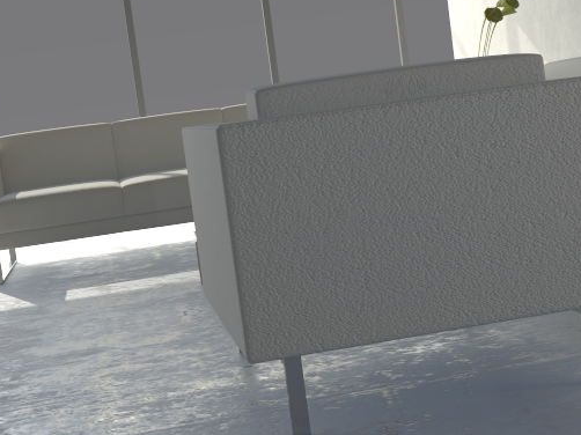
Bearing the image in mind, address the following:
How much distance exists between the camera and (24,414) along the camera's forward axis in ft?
7.61

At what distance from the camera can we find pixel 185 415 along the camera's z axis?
2151mm

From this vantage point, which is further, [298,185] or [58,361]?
[58,361]

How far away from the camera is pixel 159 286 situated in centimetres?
390

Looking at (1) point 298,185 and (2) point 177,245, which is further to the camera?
(2) point 177,245

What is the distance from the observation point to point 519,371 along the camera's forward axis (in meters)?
2.17

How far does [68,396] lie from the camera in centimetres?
243

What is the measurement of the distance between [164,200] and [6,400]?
2200 mm

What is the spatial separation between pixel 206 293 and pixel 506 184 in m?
0.91

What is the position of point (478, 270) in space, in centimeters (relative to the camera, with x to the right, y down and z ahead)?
(35, 10, 194)

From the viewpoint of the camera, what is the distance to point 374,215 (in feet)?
6.20

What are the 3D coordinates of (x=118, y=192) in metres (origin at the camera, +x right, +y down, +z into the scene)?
(-0.77, -0.11, 4.56)

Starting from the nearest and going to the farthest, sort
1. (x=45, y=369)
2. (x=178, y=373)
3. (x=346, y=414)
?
(x=346, y=414) → (x=178, y=373) → (x=45, y=369)

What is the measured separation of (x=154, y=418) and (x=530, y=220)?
0.87m

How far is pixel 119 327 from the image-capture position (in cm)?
319

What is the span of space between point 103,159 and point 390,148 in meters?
3.44

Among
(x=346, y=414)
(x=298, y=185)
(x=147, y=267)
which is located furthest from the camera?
(x=147, y=267)

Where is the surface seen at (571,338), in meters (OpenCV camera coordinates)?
(0.64, 0.28, 2.38)

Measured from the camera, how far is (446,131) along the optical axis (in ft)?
6.24

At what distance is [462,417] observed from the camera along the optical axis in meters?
1.92

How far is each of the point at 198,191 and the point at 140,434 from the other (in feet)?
1.92

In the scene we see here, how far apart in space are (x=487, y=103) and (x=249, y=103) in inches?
17.8

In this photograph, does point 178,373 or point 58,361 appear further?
point 58,361
